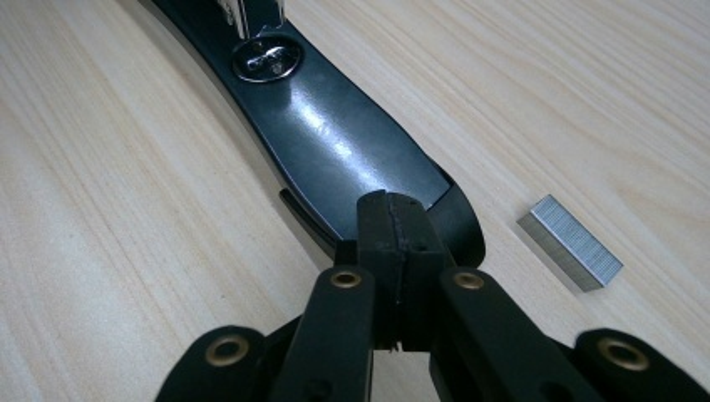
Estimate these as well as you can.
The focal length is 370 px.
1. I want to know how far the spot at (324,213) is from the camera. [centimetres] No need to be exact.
12 cm
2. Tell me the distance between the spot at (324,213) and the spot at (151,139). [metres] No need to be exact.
0.08 m
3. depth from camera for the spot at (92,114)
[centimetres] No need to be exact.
14 cm
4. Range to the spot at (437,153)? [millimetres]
148 mm
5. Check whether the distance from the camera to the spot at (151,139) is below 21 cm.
yes
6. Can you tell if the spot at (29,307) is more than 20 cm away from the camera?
no
